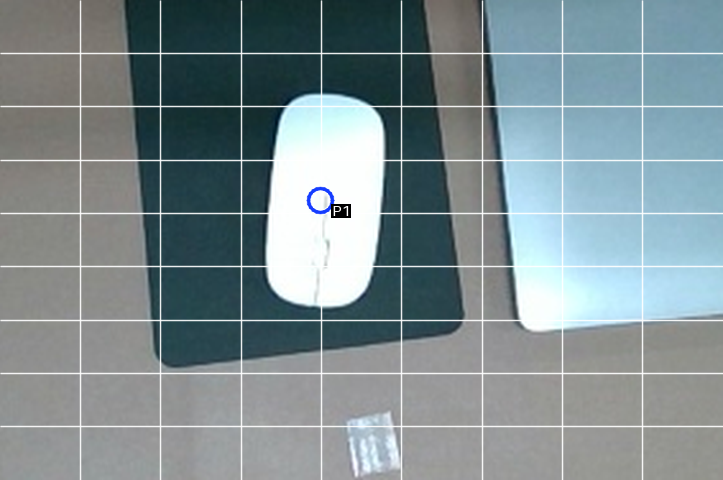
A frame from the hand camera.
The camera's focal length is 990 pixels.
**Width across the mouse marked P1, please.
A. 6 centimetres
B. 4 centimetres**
A

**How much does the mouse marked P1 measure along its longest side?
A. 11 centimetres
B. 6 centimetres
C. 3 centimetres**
A

